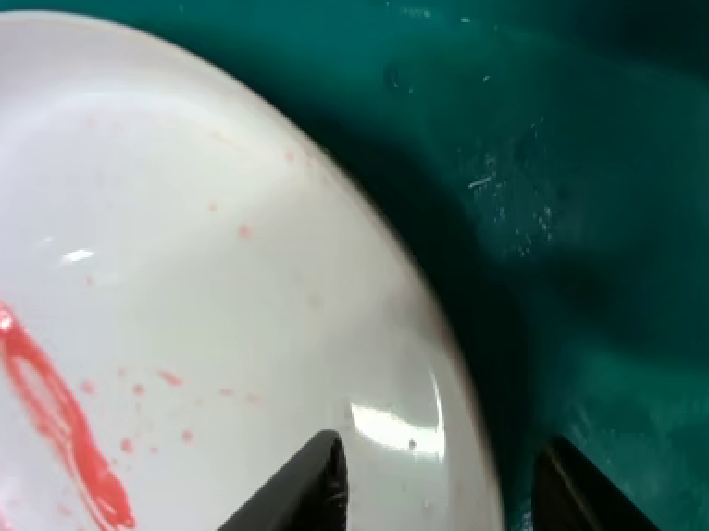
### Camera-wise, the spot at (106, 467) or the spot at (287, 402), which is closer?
the spot at (287, 402)

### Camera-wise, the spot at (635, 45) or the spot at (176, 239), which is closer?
the spot at (635, 45)

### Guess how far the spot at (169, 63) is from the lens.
about 11.9 cm

